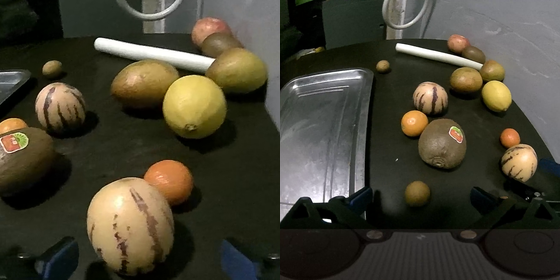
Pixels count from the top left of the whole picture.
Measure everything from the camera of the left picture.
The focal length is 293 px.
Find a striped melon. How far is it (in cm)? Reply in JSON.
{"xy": [130, 231], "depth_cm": 14.1}
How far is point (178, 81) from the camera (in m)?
0.246
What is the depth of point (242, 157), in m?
0.245
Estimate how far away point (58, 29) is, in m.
1.555
